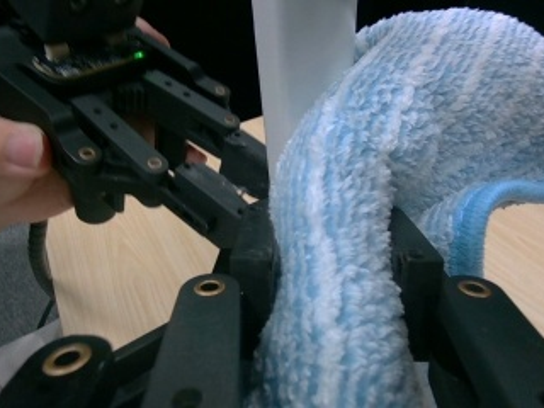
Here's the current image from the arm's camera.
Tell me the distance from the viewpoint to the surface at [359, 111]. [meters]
0.081 m
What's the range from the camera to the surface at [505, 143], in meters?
0.087 m
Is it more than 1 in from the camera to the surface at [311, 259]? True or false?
true
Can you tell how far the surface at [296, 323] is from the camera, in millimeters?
69 mm
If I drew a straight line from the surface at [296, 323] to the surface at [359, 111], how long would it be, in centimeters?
4.7 cm
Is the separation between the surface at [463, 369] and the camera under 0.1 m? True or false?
true
